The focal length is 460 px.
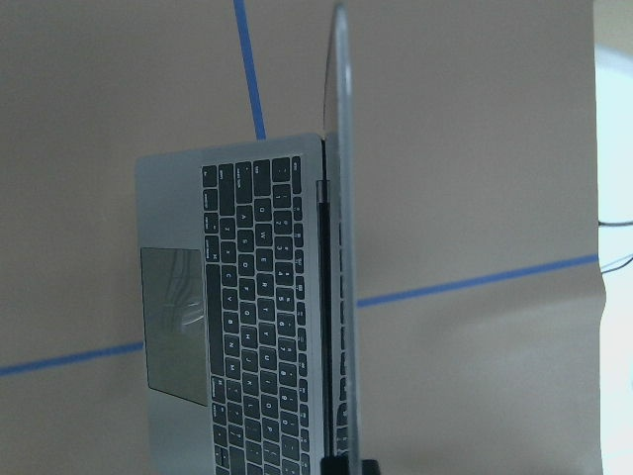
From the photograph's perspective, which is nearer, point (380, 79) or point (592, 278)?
point (380, 79)

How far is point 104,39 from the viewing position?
0.44 m

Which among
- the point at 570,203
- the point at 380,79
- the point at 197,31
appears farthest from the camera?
the point at 570,203

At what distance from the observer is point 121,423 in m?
0.52

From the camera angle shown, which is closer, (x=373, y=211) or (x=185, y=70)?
(x=185, y=70)

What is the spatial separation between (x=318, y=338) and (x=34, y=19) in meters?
0.41

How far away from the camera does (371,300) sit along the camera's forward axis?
1.750 ft

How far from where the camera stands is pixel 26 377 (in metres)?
0.49

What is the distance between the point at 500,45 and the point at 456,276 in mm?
262

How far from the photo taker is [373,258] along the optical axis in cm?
52.5

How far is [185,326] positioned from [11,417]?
31.8 cm

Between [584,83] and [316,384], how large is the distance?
475mm

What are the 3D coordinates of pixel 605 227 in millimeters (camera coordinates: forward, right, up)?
(577, 365, 15)

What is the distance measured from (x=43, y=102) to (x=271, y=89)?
22.2cm

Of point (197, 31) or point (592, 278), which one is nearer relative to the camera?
point (197, 31)

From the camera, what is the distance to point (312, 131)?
1.601 ft

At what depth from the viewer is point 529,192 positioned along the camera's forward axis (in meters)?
0.54

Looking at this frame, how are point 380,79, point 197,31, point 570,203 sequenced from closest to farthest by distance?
point 197,31 → point 380,79 → point 570,203

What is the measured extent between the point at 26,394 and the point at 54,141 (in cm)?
27.3

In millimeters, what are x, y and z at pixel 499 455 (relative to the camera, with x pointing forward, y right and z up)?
(608, 243, -287)

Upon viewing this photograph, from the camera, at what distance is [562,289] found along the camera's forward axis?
22.50 inches

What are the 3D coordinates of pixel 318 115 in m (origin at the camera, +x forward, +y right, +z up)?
(0.486, 0.003, 0.131)

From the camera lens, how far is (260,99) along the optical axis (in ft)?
1.55
